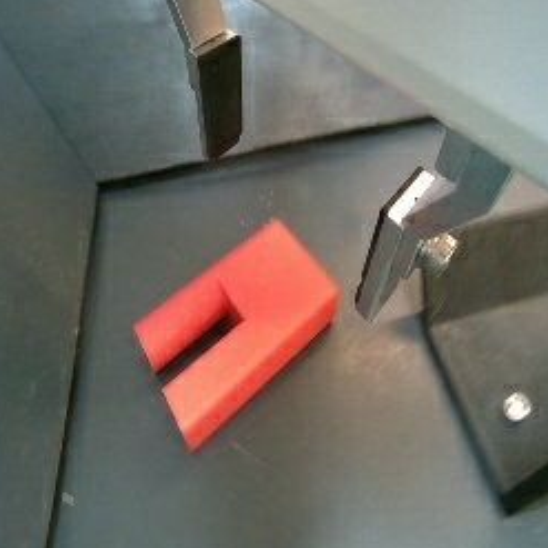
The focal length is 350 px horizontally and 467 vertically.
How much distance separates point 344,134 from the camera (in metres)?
0.30

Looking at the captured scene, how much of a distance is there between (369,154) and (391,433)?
0.18 m

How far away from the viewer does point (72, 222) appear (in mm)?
234

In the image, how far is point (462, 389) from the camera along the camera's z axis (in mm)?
184

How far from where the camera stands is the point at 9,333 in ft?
0.57

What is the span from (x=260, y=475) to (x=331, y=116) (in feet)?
0.71

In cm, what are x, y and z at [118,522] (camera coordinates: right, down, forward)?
(-7.4, 8.9, 16.2)

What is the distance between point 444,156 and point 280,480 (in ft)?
0.43

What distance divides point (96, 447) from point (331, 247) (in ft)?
0.56

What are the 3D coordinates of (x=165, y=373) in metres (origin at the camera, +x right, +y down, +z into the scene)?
(-0.063, 0.044, 0.199)

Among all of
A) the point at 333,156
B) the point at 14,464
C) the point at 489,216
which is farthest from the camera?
the point at 333,156

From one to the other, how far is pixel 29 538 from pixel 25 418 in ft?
0.13

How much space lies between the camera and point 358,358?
0.20m

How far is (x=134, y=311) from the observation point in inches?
8.69

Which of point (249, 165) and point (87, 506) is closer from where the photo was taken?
point (87, 506)

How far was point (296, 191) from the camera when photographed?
10.74 inches

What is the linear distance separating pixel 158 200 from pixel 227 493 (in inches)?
6.90

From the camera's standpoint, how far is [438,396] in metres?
0.19

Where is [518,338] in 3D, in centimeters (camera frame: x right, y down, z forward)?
(13.9, 2.7, 19.8)

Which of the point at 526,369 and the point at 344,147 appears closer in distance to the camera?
the point at 526,369

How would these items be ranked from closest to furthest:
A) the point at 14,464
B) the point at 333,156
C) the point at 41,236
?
the point at 14,464
the point at 41,236
the point at 333,156

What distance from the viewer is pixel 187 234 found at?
0.831 feet

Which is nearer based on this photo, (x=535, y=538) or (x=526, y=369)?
(x=535, y=538)
